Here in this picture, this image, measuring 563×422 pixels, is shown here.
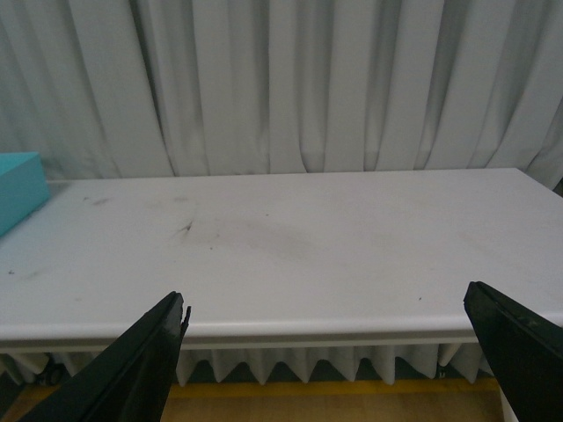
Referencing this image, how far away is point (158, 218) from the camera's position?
63.9 centimetres

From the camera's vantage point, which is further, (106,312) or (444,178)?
(444,178)

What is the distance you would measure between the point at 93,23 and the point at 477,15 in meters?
0.66

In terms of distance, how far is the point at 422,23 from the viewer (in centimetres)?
60.7

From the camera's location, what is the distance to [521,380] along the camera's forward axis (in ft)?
0.26

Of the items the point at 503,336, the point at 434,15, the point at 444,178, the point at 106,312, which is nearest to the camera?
the point at 503,336

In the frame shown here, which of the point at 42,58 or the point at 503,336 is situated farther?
the point at 42,58

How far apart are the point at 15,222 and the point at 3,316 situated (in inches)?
9.21

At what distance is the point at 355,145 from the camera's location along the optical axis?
0.70 m

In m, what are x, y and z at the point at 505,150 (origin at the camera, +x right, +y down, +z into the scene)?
(0.481, -0.139, 0.747)

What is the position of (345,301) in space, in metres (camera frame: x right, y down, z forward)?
(0.082, 0.110, 0.450)

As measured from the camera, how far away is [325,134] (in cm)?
70.2

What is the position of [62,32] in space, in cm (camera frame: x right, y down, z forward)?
(-38.4, -32.0, 60.6)

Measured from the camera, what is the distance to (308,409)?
0.91m

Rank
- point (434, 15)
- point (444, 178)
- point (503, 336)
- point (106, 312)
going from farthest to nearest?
point (444, 178), point (434, 15), point (106, 312), point (503, 336)

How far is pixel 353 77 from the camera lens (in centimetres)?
64.4

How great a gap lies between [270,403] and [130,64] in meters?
0.85

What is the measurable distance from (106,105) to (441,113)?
654 mm

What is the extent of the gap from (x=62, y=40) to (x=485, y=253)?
2.593 feet

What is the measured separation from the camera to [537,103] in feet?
2.22

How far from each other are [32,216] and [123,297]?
34.3 cm

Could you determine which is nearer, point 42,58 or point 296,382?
point 42,58

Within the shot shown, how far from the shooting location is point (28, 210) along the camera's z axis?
648 millimetres
